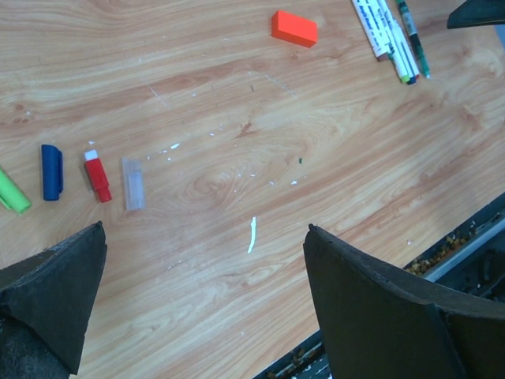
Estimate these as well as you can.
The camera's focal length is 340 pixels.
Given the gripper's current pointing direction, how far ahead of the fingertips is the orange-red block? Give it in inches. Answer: 11.2
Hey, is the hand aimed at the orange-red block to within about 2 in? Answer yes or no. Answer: No.
